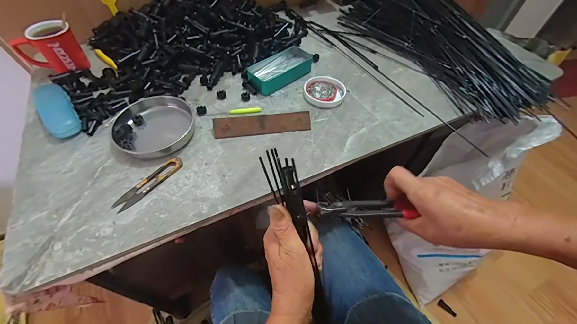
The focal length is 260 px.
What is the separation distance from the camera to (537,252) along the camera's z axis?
0.249 metres

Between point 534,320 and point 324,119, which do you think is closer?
point 324,119

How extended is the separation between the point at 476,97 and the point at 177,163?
2.081ft

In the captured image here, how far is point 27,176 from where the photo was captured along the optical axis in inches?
16.59

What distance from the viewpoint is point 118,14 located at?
650mm

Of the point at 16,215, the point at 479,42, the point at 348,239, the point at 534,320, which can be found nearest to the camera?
the point at 16,215

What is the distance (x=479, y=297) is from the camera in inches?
41.97

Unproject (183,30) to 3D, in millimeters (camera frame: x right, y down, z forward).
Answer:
(-261, -328, 640)

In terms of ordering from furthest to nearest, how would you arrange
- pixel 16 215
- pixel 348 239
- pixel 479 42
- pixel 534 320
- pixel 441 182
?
pixel 534 320 > pixel 479 42 > pixel 348 239 > pixel 16 215 > pixel 441 182

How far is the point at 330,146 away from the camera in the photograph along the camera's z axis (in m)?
0.478

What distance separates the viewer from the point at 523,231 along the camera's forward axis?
0.822 feet

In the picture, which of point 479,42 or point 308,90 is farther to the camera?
point 479,42

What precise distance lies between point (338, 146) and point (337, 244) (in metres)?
0.219

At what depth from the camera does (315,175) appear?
17.52 inches

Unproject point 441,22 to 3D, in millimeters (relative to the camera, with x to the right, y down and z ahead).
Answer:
(393, -360, 660)

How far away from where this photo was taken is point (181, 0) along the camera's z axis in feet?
2.146

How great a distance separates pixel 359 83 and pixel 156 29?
503 millimetres

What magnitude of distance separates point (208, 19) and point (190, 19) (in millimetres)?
46

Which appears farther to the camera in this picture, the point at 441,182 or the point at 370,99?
the point at 370,99

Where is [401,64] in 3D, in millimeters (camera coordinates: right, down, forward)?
(289, -250, 659)

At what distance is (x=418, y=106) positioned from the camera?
0.557 meters

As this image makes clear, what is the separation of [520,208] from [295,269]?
245 mm

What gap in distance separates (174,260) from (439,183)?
1.809 ft
